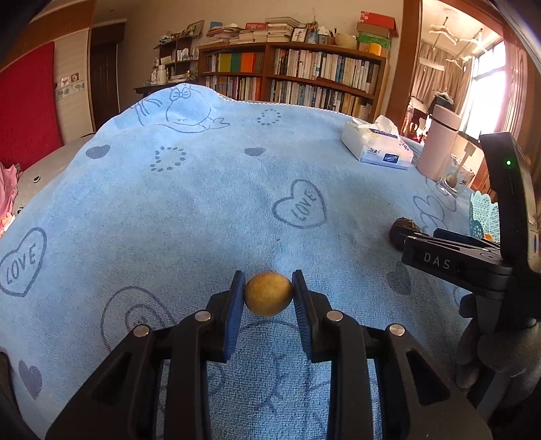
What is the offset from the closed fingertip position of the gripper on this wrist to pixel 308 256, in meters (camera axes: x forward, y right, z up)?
(0.042, 0.034, 0.007)

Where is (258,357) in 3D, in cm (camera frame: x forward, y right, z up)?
(10.8, -0.6, -8.2)

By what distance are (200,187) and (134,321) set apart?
155 millimetres

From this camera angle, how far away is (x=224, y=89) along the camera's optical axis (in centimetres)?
156.6

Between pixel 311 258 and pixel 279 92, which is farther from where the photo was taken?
pixel 279 92

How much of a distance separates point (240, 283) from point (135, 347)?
2.51 inches

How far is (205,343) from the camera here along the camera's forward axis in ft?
0.211

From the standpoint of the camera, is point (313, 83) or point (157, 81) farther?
point (157, 81)

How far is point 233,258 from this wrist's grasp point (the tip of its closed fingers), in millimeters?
42

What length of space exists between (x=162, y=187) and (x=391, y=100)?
1.459m

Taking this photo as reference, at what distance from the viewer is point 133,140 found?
0.739 ft

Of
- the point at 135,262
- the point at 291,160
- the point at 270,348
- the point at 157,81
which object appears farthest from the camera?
the point at 157,81

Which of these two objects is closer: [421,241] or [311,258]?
[421,241]

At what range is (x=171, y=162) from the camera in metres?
0.244

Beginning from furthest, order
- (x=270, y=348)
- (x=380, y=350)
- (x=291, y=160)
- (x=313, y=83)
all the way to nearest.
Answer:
(x=313, y=83), (x=291, y=160), (x=270, y=348), (x=380, y=350)

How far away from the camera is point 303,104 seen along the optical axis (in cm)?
127.2

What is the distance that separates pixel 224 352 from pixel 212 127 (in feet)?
1.272

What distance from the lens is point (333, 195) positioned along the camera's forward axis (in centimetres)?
23.7

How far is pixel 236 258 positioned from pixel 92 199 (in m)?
0.166

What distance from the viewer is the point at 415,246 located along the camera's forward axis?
4.77 inches

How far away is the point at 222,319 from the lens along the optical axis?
0.075 metres

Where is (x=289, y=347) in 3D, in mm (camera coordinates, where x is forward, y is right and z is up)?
(115, 13, -79)

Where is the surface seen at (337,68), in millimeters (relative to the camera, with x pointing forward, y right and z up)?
(993, 433, 970)

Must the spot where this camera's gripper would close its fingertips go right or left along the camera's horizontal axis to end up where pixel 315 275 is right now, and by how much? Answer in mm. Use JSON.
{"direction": "right", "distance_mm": 38}

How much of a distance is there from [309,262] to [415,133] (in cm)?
327.2

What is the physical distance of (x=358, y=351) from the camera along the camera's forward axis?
5.4cm

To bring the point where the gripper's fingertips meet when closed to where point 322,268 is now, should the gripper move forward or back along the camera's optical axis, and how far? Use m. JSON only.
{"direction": "forward", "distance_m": 0.033}
